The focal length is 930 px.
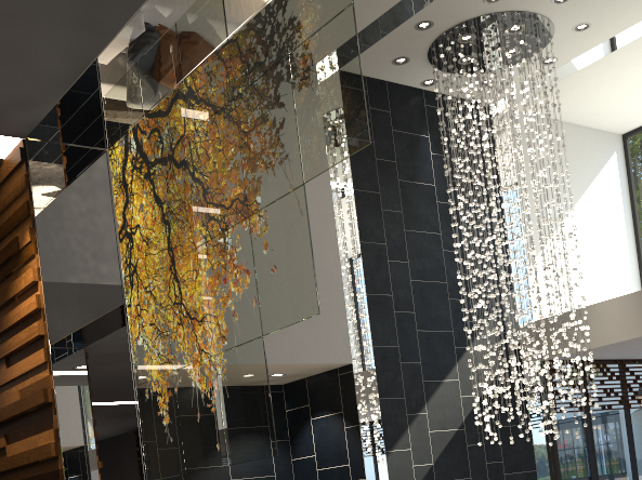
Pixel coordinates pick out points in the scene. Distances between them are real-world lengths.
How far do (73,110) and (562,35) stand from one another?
8142 mm

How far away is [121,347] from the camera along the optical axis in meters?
3.41

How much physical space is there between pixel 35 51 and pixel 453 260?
8.41m

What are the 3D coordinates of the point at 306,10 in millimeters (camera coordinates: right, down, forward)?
(-58, -923, 4268)

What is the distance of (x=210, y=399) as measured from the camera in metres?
4.75

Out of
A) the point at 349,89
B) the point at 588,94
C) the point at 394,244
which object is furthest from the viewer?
the point at 588,94

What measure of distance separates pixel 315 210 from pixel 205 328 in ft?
17.0

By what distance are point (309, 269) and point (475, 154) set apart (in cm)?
672

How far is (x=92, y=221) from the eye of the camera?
3500mm

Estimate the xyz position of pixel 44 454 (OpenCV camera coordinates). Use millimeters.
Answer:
(-963, 730, 3178)

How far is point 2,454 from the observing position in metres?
3.60

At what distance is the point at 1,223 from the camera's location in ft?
11.9

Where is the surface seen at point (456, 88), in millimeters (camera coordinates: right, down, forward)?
(1408, -1519, 10421)

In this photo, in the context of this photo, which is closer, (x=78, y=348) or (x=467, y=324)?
(x=78, y=348)

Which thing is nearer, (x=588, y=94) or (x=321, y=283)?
(x=321, y=283)

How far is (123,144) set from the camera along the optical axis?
565cm

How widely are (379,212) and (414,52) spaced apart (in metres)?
1.64

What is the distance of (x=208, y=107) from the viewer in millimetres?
4895

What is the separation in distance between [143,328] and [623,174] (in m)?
9.61

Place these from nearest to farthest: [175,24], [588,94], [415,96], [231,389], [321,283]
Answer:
1. [175,24]
2. [231,389]
3. [321,283]
4. [415,96]
5. [588,94]

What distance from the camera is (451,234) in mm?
11040

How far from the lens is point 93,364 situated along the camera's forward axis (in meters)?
3.32

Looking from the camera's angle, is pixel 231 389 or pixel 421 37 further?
pixel 421 37
